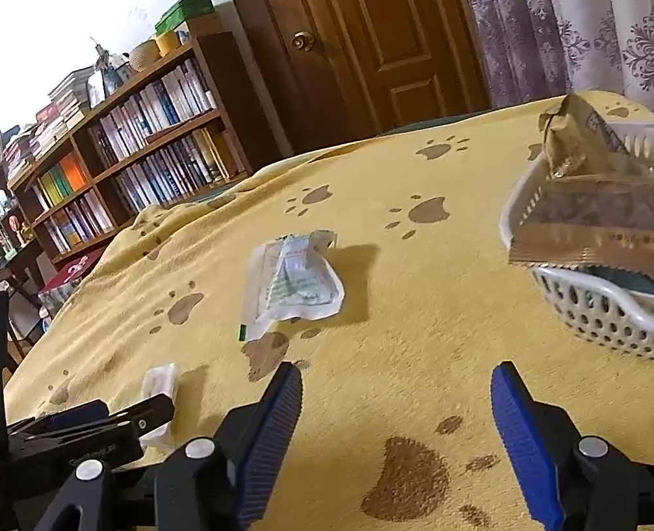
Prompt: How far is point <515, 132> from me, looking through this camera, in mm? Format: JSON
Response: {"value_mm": 404}

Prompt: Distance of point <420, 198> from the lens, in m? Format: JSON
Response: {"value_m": 0.364}

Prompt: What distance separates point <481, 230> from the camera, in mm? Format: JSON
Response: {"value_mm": 287}

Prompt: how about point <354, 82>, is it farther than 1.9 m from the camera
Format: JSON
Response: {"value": false}

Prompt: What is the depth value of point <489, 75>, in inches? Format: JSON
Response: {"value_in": 37.7}

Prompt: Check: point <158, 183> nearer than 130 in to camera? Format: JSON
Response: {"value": true}

